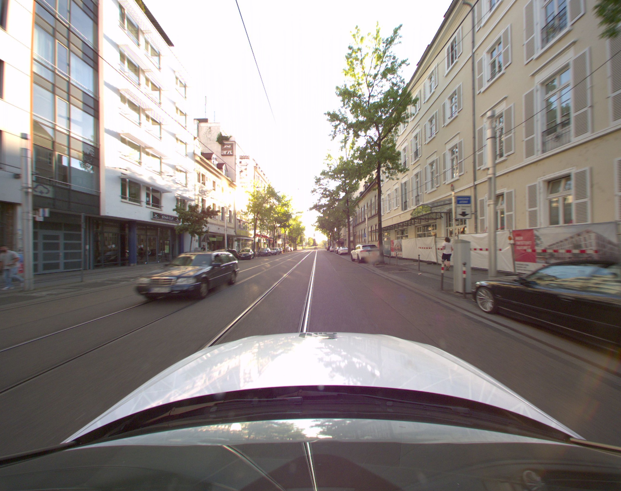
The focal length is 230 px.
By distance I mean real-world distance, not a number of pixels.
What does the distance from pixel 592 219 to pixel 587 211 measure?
11.4 inches

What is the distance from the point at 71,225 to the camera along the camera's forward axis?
1459 centimetres

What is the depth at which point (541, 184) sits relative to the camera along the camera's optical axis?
31.1ft

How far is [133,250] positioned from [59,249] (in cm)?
399

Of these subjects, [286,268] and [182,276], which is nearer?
[182,276]

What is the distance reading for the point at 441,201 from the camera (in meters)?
14.5

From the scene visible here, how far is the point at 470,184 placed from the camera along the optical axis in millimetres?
13629

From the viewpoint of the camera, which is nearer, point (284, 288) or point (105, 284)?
point (284, 288)

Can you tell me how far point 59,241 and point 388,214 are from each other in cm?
3033

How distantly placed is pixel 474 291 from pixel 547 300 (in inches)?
72.0

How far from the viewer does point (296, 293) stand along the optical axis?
7469 millimetres

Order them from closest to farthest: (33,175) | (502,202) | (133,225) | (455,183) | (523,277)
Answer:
(523,277), (33,175), (502,202), (455,183), (133,225)

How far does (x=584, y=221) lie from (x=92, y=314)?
1480 centimetres

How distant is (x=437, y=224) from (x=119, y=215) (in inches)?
902

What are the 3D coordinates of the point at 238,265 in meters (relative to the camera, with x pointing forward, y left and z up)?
(10.29, 3.37, -0.94)

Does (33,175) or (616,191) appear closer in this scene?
(616,191)

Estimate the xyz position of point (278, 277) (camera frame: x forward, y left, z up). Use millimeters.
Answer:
(11568, 1824, -1618)

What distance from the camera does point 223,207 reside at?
34.7m

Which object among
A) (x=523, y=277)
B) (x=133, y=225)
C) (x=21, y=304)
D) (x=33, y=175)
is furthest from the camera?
(x=133, y=225)

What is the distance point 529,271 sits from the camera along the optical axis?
4.45 m

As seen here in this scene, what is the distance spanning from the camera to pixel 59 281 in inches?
440

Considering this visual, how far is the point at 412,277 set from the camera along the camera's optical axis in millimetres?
11109

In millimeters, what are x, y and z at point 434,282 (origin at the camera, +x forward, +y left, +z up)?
(9561, -4913, -1538)
